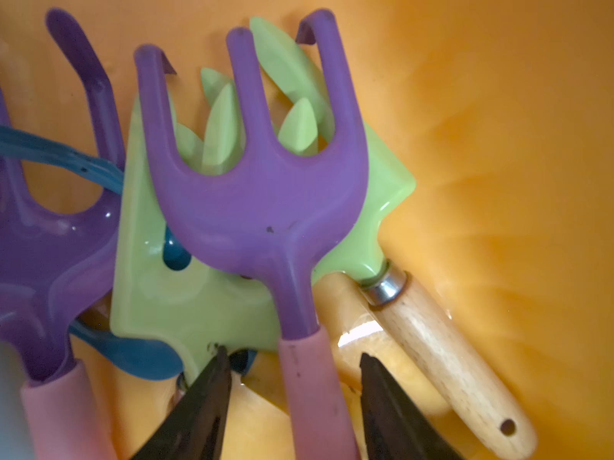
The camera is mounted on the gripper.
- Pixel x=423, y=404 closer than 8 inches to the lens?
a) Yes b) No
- a) Yes
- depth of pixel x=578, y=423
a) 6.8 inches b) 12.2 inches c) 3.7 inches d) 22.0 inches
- c) 3.7 inches
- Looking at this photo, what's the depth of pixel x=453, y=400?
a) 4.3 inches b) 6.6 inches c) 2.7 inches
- a) 4.3 inches
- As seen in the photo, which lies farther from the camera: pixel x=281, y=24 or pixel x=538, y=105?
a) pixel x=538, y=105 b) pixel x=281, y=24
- b) pixel x=281, y=24
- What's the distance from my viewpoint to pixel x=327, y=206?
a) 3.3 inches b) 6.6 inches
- a) 3.3 inches
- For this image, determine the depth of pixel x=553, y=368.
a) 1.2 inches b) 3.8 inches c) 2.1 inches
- b) 3.8 inches
